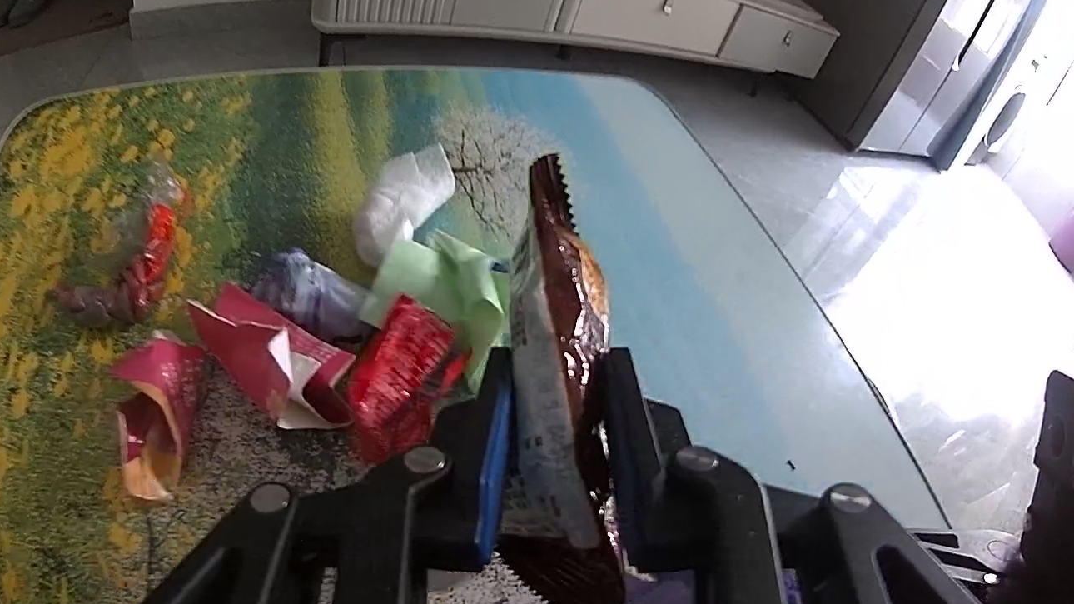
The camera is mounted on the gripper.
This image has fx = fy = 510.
Scanning this photo from bottom to top, which of the white tissue or the brown snack wrapper do you reach last?
the white tissue
If a sonar at the camera pinged, whose echo would come back last, the red packet near (400, 382) or the brown snack wrapper?
the red packet
Rebuilding this photo as paper cutout layers, should the white tissue be placed in front of the brown snack wrapper?
no
